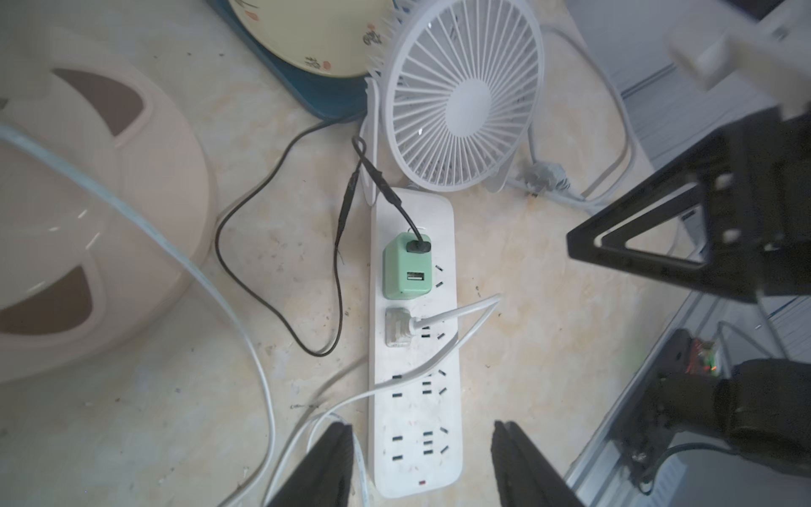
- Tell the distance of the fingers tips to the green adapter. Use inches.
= 4.0
